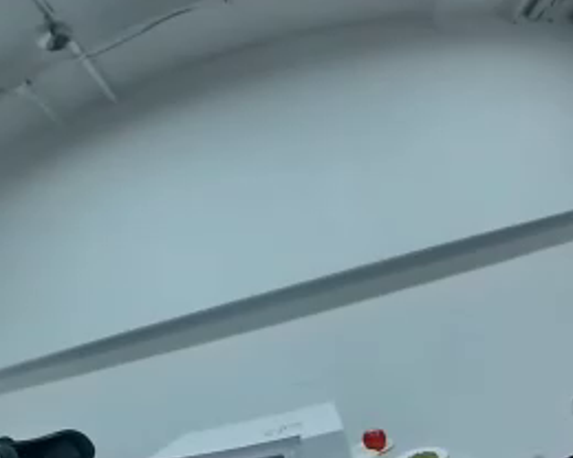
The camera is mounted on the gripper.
**I need the actual distance from the spot at pixel 474,373 to the spot at pixel 377,45, not the on-screen one.**
6.8 feet

**Work out how far the spot at pixel 459,124 is from the camera's viewpoint.**
6.4 feet

**Next, the distance between the spot at pixel 25,150 and the spot at pixel 214,241.**
5.3 feet

**So how far away from us is the spot at pixel 214,241 in this picture?**
5.6 feet

**At what distance from the camera does the spot at pixel 377,45 appear?**
7.2 feet

